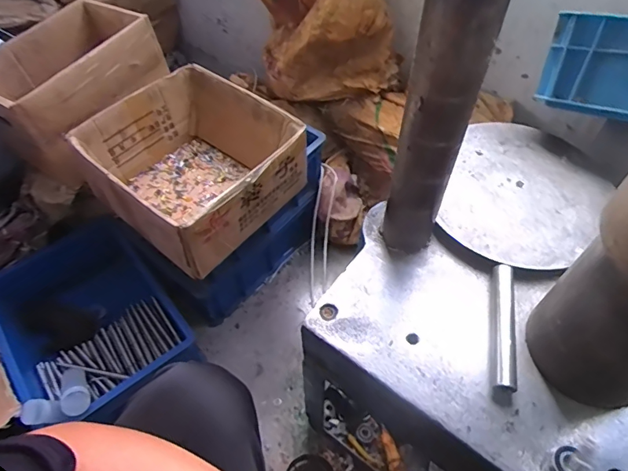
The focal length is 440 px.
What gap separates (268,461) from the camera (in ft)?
2.765

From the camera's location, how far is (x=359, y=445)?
83.9 centimetres

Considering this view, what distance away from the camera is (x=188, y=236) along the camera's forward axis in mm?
636

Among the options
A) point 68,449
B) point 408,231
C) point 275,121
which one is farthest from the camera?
point 275,121

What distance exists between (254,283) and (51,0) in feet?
3.231

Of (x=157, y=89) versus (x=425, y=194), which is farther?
(x=157, y=89)

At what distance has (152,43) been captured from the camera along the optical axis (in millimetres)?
878

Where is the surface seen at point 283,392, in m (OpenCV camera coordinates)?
(-0.063, 0.327, 0.921)

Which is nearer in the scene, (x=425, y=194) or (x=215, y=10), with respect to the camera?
(x=425, y=194)

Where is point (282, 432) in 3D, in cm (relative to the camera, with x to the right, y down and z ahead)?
(-6.2, 39.2, 87.6)

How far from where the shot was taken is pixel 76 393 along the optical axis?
0.764 m

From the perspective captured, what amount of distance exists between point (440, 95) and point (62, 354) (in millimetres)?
877

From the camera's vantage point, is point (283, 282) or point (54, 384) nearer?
point (54, 384)

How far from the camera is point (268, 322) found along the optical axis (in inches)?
39.85

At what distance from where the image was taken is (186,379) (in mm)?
464

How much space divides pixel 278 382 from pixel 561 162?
671 mm

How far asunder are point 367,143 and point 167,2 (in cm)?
94.7

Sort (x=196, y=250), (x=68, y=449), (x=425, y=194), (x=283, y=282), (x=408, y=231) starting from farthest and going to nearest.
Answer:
(x=283, y=282) > (x=196, y=250) > (x=408, y=231) > (x=425, y=194) > (x=68, y=449)

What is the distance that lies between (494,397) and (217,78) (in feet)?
2.392

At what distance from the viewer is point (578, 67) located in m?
0.602

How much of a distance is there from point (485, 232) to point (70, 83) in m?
0.727

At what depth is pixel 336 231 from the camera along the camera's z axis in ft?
3.481

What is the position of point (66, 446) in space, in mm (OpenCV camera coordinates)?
(-193, 165, 343)
